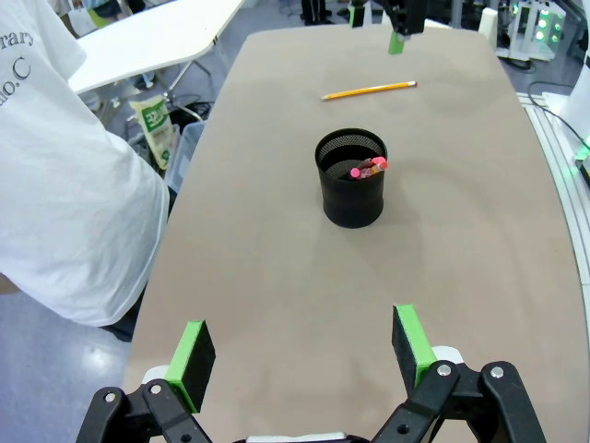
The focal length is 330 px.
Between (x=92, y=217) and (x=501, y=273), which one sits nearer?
(x=501, y=273)

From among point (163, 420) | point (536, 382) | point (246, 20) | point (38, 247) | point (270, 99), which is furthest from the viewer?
point (246, 20)

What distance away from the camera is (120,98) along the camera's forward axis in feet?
8.94

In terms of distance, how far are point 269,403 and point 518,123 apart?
1.920 feet

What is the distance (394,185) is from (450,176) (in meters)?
0.09

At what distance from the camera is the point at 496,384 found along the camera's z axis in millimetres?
80

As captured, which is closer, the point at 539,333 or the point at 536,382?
the point at 536,382

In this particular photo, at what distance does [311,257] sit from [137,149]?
1.65m

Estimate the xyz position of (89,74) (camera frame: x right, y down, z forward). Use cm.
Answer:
(-71.1, -52.9, 90.2)

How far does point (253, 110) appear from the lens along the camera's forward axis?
0.59 meters

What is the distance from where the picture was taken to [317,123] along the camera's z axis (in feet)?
1.79

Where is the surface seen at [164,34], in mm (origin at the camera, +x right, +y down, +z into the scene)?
(-435, -634, 902)

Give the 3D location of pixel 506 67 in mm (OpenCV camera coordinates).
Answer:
(1475, -1139, 1843)

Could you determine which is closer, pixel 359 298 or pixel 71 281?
pixel 359 298

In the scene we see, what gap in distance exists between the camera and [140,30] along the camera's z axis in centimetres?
99.4

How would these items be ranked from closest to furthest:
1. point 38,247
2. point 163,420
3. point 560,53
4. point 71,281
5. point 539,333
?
point 163,420 < point 539,333 < point 38,247 < point 71,281 < point 560,53

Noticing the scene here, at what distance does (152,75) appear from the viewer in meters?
2.65

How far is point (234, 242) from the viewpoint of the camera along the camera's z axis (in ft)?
1.49

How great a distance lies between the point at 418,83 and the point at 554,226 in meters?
0.36

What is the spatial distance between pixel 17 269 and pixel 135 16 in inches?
49.92

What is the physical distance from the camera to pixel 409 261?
15.61 inches

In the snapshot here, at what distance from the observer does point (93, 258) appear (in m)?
0.47

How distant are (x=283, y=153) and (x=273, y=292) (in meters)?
0.23
